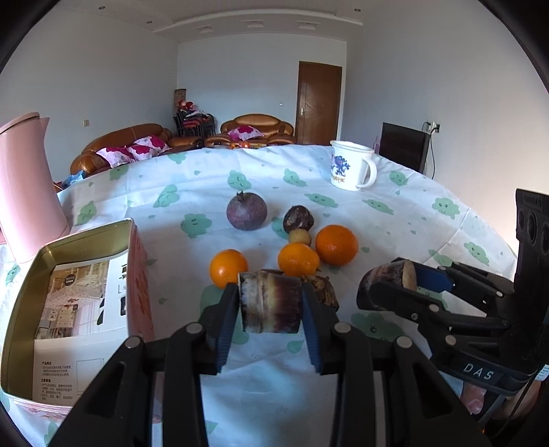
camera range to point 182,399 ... 42 millimetres.
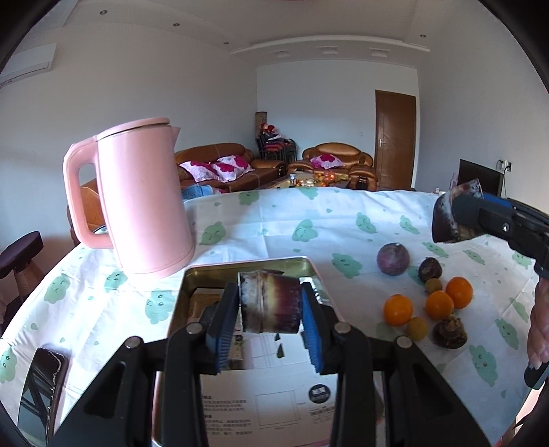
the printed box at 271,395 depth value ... 138 millimetres.
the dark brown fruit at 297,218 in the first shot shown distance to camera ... 257 millimetres.
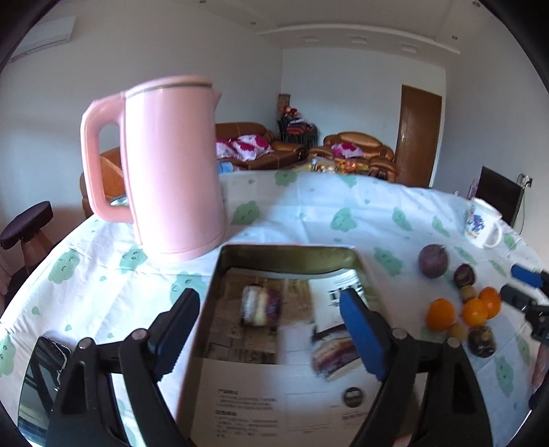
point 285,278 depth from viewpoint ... 241 millimetres.
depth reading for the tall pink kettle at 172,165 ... 210 millimetres.
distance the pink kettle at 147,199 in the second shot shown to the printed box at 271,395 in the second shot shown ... 269 millimetres.
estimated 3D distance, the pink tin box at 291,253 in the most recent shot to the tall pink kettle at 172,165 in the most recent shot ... 168 millimetres.
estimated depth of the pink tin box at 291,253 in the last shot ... 228 millimetres.
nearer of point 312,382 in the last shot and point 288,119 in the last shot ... Point 312,382 in the last shot.
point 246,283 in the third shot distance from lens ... 229 millimetres.
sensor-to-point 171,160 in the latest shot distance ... 206 millimetres.
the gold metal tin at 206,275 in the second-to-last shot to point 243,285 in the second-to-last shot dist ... 154 millimetres.
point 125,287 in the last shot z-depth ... 209 millimetres.
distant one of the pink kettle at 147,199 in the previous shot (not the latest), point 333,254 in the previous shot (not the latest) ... Point 333,254 in the previous shot (not the latest).
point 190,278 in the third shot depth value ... 236 millimetres.
